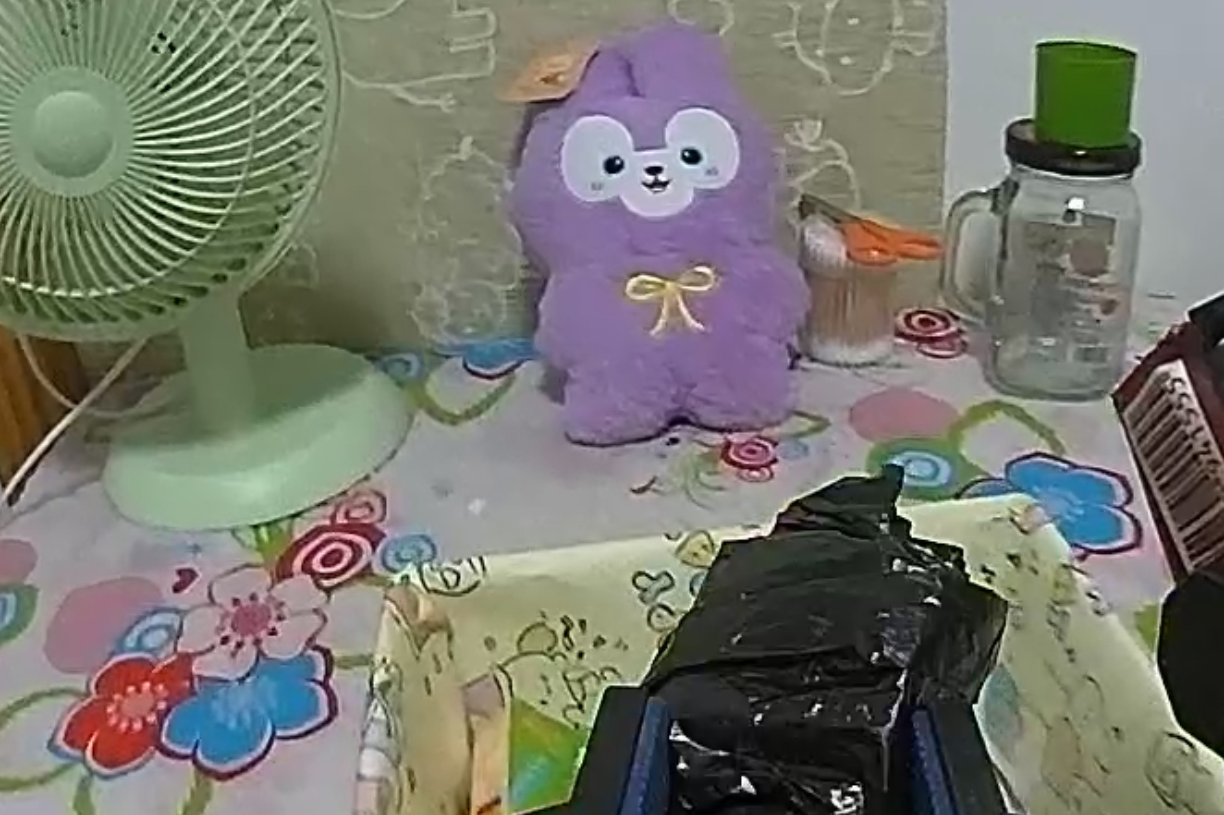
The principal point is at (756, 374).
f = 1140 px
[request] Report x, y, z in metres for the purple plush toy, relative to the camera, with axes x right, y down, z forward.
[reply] (-0.059, -0.089, 0.550)
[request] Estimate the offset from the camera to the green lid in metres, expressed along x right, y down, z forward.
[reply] (0.154, -0.164, 0.531)
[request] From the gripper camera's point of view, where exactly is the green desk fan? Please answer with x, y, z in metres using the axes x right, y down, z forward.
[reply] (-0.256, -0.112, 0.364)
